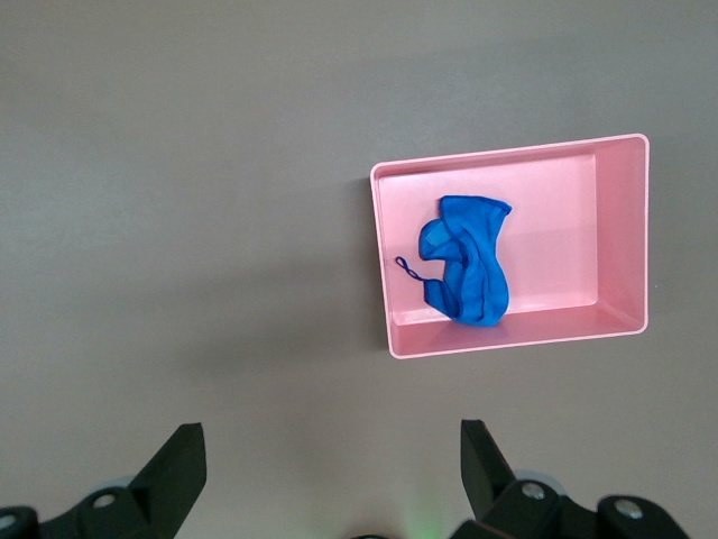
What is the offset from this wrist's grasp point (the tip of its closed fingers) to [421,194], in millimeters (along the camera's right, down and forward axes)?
(93, -165, 436)

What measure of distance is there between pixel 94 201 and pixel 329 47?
39.1 centimetres

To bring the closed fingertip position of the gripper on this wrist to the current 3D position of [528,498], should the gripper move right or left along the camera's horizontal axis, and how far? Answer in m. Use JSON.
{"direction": "right", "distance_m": 0.050}

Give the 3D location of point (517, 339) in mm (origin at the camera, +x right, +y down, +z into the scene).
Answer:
(201, 88, 558)

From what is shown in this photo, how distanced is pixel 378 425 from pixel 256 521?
0.265m

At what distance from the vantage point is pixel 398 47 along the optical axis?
56.7 centimetres

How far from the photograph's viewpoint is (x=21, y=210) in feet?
2.020

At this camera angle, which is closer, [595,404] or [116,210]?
[116,210]

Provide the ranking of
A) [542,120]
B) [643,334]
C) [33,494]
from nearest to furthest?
[542,120]
[643,334]
[33,494]

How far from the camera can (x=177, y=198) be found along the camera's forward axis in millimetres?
609

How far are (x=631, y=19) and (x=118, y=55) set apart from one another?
0.674 meters

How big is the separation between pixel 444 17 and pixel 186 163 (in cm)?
39.6

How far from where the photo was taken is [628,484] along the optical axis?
67.9 cm

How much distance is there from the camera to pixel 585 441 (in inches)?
26.26

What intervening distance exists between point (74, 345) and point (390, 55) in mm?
623

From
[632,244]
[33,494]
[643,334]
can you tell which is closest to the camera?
[632,244]

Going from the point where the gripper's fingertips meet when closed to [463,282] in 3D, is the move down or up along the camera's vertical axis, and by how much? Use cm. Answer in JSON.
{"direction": "up", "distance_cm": 4.5}

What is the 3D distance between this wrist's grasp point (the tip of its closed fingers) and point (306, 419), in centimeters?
53.7

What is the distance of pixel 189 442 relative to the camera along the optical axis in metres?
0.136

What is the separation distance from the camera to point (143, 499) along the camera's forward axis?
0.113 metres

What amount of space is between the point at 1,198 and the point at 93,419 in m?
0.355

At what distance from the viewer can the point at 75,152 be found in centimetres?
59.9

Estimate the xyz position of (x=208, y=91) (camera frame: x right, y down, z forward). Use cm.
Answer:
(-20.7, -24.2, 58.1)

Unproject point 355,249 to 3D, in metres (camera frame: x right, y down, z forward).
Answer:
(-0.009, -0.030, 0.618)

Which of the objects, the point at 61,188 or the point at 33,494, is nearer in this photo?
the point at 61,188

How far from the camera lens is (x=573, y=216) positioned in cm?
60.2

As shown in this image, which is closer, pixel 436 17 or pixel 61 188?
pixel 436 17
